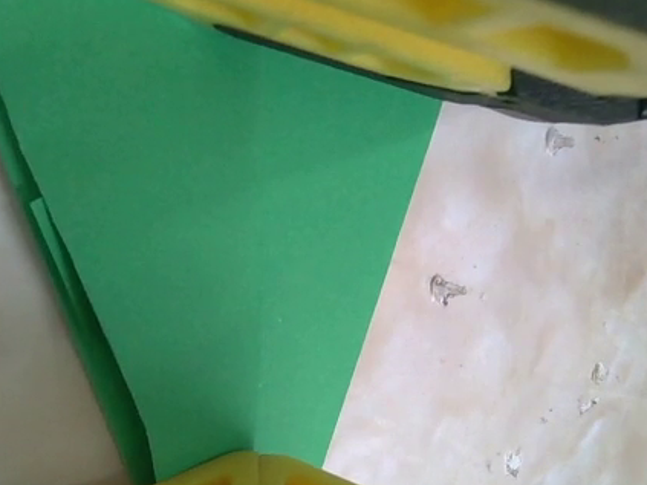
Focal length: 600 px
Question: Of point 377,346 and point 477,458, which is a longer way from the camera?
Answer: point 477,458

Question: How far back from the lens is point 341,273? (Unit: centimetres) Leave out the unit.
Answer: 10.5

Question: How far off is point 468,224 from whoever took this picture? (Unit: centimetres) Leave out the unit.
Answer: 13.0

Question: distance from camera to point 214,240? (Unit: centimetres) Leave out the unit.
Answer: 8.6

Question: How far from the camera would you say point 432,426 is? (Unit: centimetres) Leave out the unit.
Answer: 12.7

